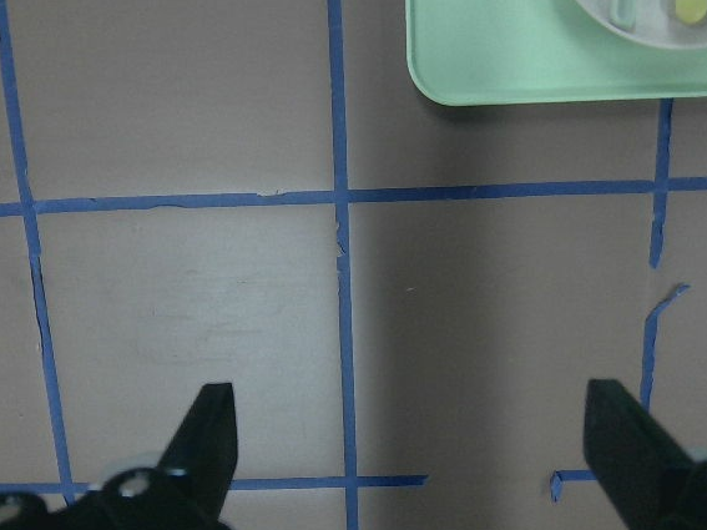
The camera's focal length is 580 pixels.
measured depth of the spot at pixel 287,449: 0.49 m
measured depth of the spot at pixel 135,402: 0.48 m
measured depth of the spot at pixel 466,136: 0.43 m
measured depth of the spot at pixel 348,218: 0.45 m
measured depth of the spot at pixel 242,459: 0.49 m
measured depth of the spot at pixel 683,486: 0.10 m
